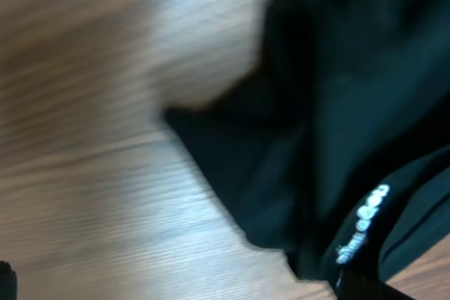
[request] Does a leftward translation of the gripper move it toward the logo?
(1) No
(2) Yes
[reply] (1)
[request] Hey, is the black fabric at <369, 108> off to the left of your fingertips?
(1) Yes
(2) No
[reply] (2)
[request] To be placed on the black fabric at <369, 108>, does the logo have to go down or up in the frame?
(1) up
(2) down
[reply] (1)
